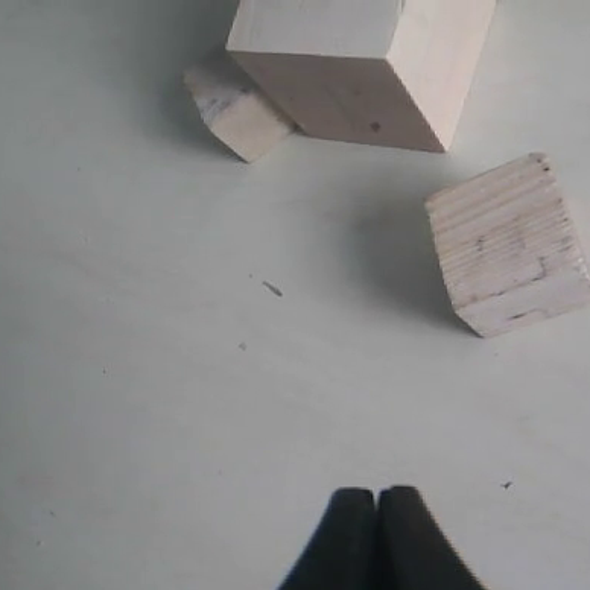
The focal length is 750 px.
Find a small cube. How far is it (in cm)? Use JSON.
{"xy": [513, 265], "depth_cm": 27.9}
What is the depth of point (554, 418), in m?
0.309
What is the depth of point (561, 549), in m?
0.295
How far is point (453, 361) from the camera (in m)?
0.333
